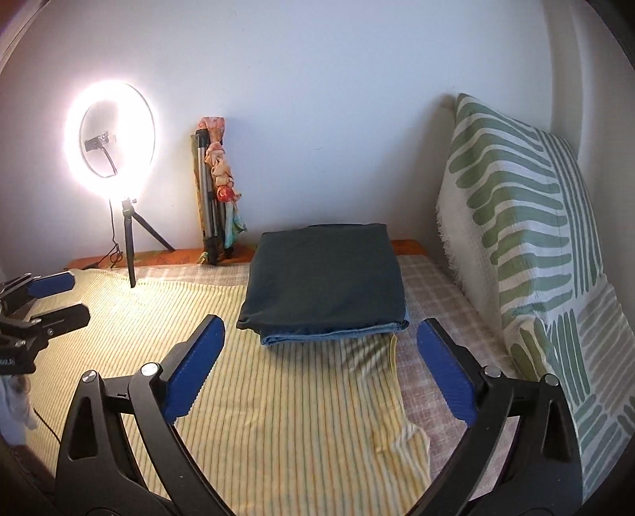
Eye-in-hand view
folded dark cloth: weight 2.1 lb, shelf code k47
1. Distance, the spot at pixel (477, 294) to the point at pixel (326, 286)? (in centimeters) A rough figure will do. Spell it out.
thirty-two centimetres
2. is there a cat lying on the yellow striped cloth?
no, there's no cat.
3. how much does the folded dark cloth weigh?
2.1 lb
4. Distance between the small tripod at pixel (129, 237) and the green-patterned pillow at pixel (516, 222) please
(in centimeters) A rough figure will do. Spell it out.
eighty centimetres
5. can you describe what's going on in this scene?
a dark folded piece of fabric sits on a yellow striped cloth spread over a checkered one, with black and blue gripper jaws reaching in from the bottom. a glowing light on a stand and a patterned cushion are set against a pale wall, and part of another gripper shows at the left edge.
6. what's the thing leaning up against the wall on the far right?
it's a pillow with a green and white leafy pattern.
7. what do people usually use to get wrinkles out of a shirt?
an iron or a steamer
8. How far away does the spot at pixel (471, 195) sit from the point where this was shot? (in centimeters) A rough figure will do. Spell it out.
forty-three centimetres
